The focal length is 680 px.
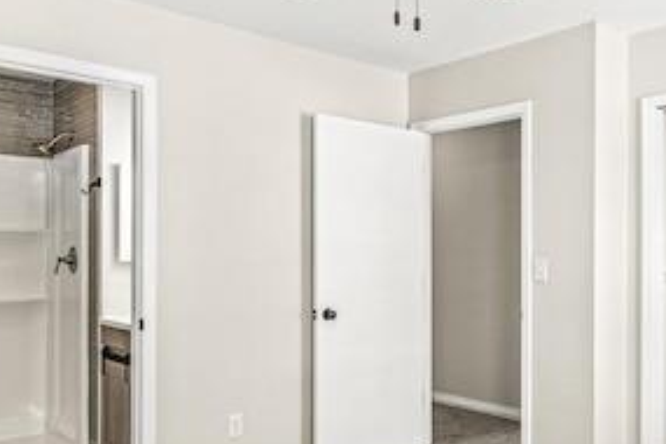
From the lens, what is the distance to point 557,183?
11.9 feet

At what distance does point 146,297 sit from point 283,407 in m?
1.04

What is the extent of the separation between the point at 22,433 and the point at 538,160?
12.7 ft

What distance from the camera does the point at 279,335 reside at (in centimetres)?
390

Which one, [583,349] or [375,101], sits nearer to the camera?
[583,349]

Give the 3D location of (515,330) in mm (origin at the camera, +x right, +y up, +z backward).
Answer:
(1461, -866, -5221)

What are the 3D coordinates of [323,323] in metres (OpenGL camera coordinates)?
(-0.03, -0.59, -3.93)

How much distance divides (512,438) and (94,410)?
108 inches

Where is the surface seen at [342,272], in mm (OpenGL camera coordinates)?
(76, -305, -4033)

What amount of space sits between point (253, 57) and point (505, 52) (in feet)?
4.73

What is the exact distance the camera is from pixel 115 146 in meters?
4.30

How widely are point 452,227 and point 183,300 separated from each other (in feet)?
9.51

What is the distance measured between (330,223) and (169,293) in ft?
3.29

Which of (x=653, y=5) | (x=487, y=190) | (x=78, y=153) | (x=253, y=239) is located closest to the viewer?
(x=653, y=5)

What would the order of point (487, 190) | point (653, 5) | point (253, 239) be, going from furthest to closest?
point (487, 190), point (253, 239), point (653, 5)

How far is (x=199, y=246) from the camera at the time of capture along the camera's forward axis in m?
3.62

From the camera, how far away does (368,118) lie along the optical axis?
4409 mm

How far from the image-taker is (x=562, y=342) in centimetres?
355

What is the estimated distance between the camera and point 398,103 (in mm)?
4596

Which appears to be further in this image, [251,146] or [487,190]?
[487,190]

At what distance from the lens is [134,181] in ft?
11.4

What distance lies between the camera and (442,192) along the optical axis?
587 cm

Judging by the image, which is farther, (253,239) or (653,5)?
(253,239)
